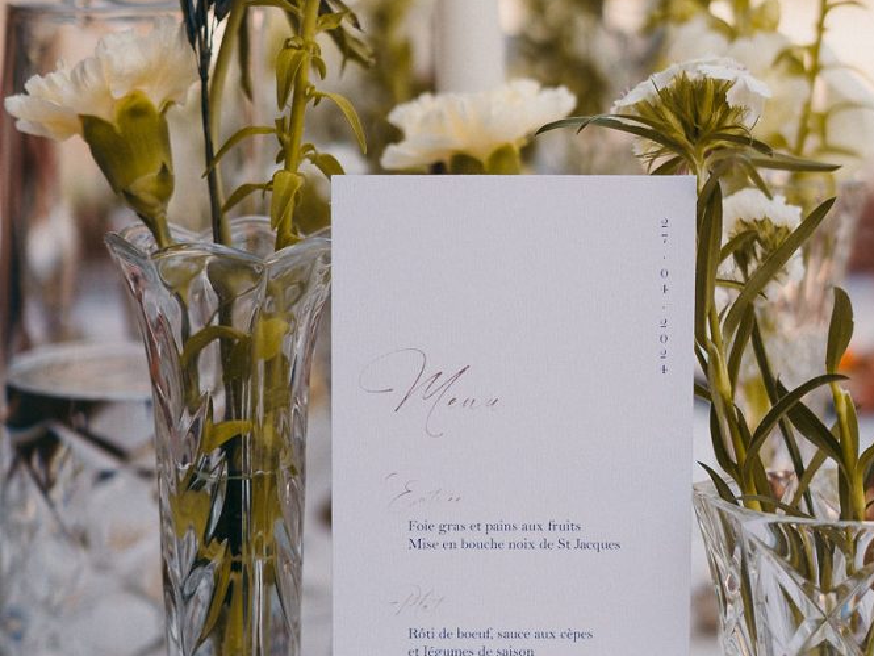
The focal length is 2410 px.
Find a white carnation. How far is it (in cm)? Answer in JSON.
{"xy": [472, 122], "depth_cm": 72.0}
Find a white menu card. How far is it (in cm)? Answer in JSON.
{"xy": [513, 558], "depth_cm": 67.0}
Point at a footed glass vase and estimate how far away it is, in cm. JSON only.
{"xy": [229, 558], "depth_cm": 67.2}
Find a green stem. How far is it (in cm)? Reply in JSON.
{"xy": [310, 50], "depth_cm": 65.0}
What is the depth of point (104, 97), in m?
0.663
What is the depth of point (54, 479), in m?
0.835
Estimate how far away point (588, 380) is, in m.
0.664
